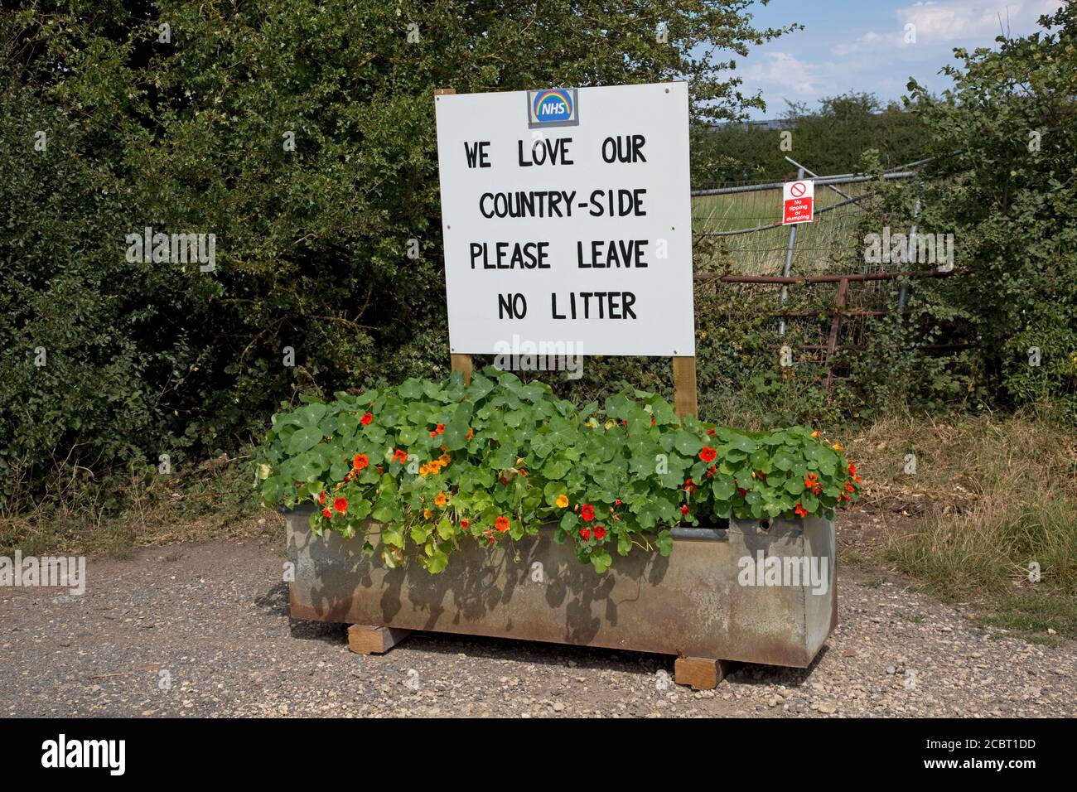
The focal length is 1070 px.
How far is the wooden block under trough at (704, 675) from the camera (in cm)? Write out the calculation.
Endpoints: (673, 665), (728, 672)
Real size ≈ 20.4 cm
Apparent size = √((728 − 673)² + (672 − 665)²) = 55 px
Depth = focal length × real size ÷ apparent size = 1070 × 20.4 ÷ 55 = 396.9 cm
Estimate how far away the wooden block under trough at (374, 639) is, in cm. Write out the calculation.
Endpoints: (347, 630), (407, 635)
Real size ≈ 25.3 cm
Apparent size = √((407 − 347)² + (635 − 630)²) = 60 px
Depth = focal length × real size ÷ apparent size = 1070 × 25.3 ÷ 60 = 451.2 cm
